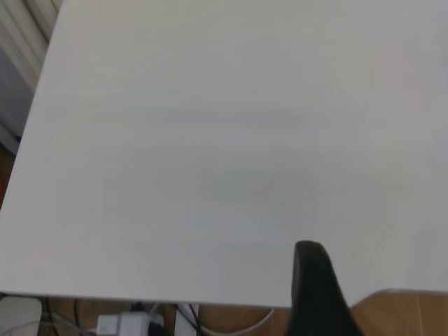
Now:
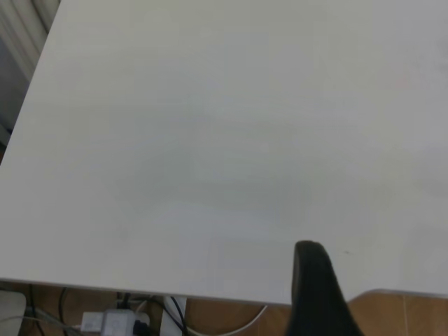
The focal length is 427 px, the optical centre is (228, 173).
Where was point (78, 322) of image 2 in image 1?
[93, 325]
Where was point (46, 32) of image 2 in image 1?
[46, 42]
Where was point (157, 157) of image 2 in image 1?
[159, 164]
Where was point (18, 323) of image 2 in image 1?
[35, 328]
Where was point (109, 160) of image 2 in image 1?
[112, 169]
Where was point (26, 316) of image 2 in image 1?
[42, 322]
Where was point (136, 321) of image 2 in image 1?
[151, 322]
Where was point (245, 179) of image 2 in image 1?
[248, 183]
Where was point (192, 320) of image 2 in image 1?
[205, 319]
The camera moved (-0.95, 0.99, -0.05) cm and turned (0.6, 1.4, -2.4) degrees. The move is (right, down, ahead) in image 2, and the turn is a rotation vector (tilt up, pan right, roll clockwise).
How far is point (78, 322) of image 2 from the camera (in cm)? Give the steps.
In image 1: (93, 325)
Lens distortion: small
Corrected for the turn = (93, 325) rotated by (-0.6, -1.4, 2.4) degrees = (74, 325)
Parallax in x = 74 - 78 = -4 px, too small to triangulate
Estimated depth ≈ 147.3 cm
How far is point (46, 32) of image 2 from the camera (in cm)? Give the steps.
In image 1: (46, 42)
Lens distortion: small
Corrected for the turn = (46, 42) rotated by (-0.6, -1.4, 2.4) degrees = (40, 38)
Parallax in x = 40 - 46 = -6 px, too small to triangulate
Estimated depth ≈ 73.9 cm
